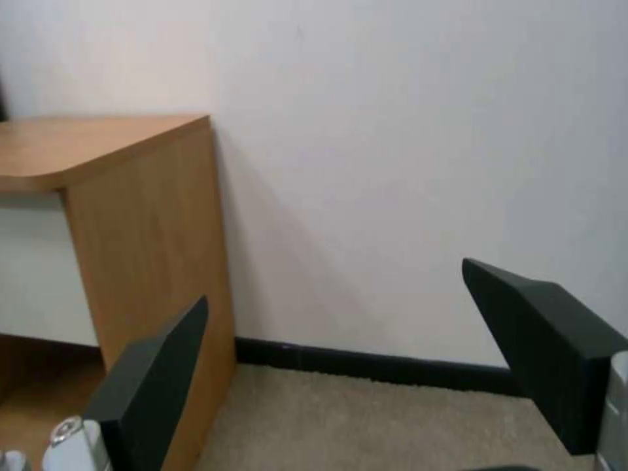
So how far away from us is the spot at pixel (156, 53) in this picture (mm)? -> 581 mm
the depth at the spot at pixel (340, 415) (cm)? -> 64.1 cm
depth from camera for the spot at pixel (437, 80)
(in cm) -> 50.9 cm
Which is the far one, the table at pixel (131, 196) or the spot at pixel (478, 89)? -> the spot at pixel (478, 89)
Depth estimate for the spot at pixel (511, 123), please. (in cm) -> 50.8 cm
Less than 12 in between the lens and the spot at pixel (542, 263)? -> nope
